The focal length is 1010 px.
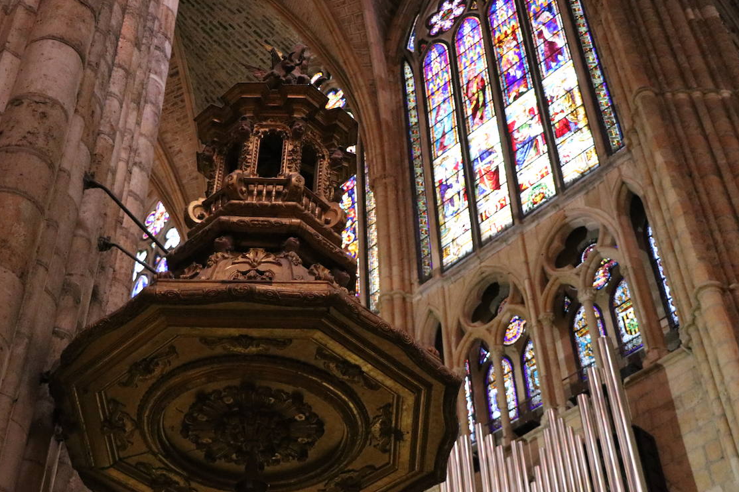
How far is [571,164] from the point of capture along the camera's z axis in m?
12.7

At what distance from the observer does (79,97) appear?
531 centimetres

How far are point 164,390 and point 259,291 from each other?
0.86 m

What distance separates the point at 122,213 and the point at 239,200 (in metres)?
1.50

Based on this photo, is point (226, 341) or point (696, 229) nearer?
point (226, 341)

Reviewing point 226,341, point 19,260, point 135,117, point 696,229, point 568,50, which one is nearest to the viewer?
point 19,260

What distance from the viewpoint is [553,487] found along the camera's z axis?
9.43m

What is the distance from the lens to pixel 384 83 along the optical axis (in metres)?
16.6

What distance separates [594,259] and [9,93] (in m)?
7.98

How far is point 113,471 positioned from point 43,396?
83 centimetres

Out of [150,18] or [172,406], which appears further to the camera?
[150,18]

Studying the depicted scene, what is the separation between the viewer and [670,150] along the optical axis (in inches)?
418

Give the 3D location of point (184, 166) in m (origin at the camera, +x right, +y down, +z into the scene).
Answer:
(-3.50, -1.51, 19.27)

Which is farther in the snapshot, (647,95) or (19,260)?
(647,95)

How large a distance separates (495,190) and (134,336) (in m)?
9.33

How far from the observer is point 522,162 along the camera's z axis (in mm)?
13415

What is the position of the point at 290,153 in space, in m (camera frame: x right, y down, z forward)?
(-0.47, -0.55, 6.06)

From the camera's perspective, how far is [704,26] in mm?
12207

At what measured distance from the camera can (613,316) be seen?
10987 millimetres

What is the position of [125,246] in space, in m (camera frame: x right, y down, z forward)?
(-1.64, 0.01, 6.81)

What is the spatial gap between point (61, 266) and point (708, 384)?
6340mm

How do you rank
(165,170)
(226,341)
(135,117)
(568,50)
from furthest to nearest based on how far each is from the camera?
(165,170) → (568,50) → (135,117) → (226,341)

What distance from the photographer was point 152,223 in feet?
67.8
